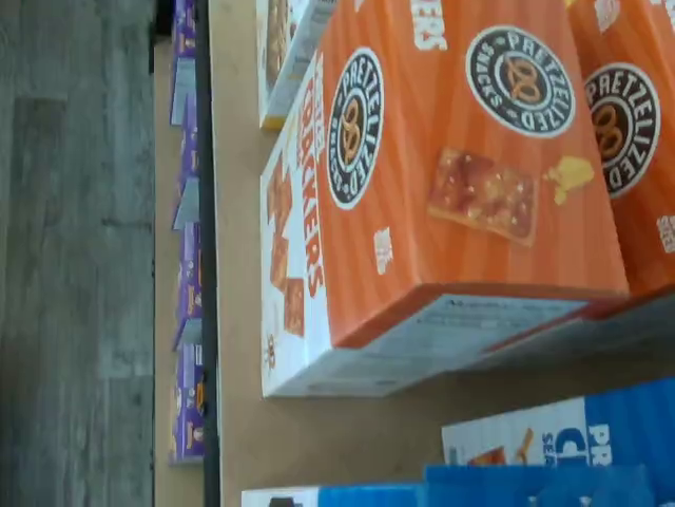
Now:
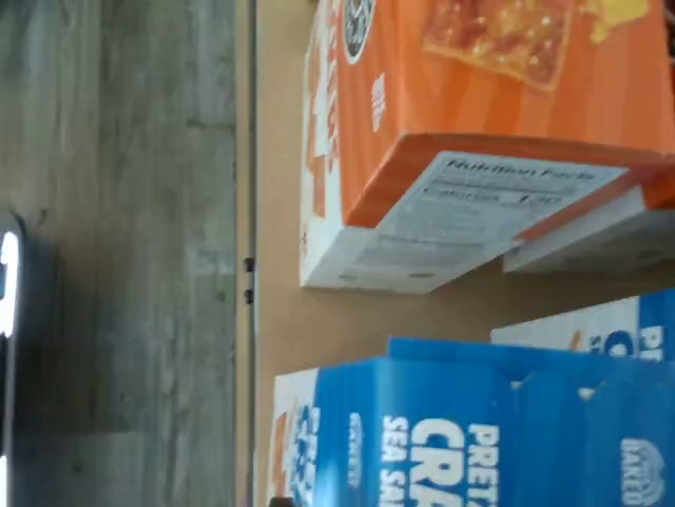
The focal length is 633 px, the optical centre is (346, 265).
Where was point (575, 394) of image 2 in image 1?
[577, 502]
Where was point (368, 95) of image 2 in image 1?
[368, 241]
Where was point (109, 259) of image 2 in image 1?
[15, 365]
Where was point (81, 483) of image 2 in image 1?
out of view
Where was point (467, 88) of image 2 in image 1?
[466, 244]
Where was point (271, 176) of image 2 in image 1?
[232, 291]
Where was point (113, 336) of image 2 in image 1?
[19, 449]
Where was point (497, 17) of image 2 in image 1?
[483, 186]
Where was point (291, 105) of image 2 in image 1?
[248, 223]
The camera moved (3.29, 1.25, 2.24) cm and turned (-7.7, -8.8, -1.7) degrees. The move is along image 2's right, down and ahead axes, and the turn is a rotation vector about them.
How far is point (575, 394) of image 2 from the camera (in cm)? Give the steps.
Match in image 1: (577, 502)
Lens distortion: small
Corrected for the turn = (577, 502) rotated by (7.7, 8.8, 1.7) degrees = (676, 430)
Disparity in x = 676 - 575 = 101 px
Pixels from centre = 676 - 346 = 330 px
Depth = (focal length * move right - pixels from centre * move ahead) / disparity = (633 * 3.29 - 330 * 2.24) / 101 = (2082.57 - 739.2) / 101 = 1343.37 / 101 = 13.3 cm
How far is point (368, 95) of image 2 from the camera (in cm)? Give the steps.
Match in image 1: (368, 241)
Lens distortion: small
Corrected for the turn = (368, 241) rotated by (7.7, 8.8, 1.7) degrees = (470, 156)
Disparity in x = 470 - 368 = 102 px
Pixels from centre = 470 - 346 = 124 px
Depth = (focal length * move right - pixels from centre * move ahead) / disparity = (633 * 3.29 - 124 * 2.24) / 102 = (2082.57 - 277.76) / 102 = 1804.81 / 102 = 17.7 cm
